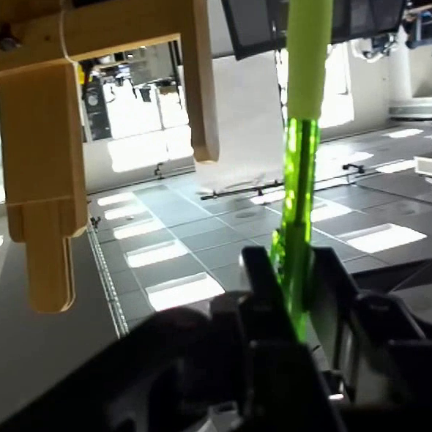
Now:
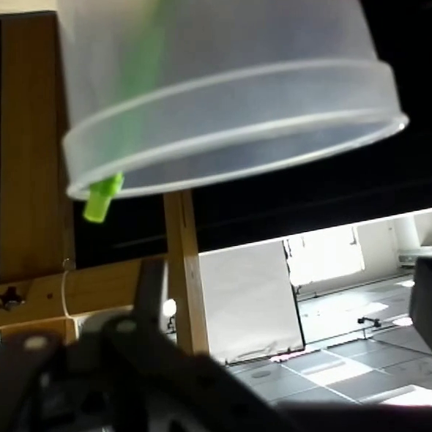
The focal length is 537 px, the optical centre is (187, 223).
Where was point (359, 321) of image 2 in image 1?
[344, 168]
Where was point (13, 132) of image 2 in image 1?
out of view
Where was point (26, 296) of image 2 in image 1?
[22, 39]
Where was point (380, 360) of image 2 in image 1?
[360, 202]
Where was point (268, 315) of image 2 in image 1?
[257, 148]
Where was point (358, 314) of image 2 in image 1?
[343, 162]
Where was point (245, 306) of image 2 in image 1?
[235, 140]
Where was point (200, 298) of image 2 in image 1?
[207, 37]
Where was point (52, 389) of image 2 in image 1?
on the gripper
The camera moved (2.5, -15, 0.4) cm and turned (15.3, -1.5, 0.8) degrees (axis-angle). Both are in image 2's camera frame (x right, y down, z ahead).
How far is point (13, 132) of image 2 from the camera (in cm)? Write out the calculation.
Same point in image 1: out of view, so can't triangulate
Depth ≈ 87.0 cm
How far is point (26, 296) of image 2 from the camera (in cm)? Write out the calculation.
Same point in image 1: (22, 39)
Lens distortion: small
Corrected for the turn = (22, 39) rotated by (-15.3, 1.5, -0.8) degrees = (44, 192)
Disparity in y = 192 - 296 = -104 px
Pixels from centre = 192 - 223 = -31 px
Depth = (focal length · move down - pixels from centre · move ahead) / disparity = (537 · (-15) - (-31) · 0.4) / (-104) = (-8055 - (-12.4)) / (-104) = -8042.6 / (-104) = 77.3 cm
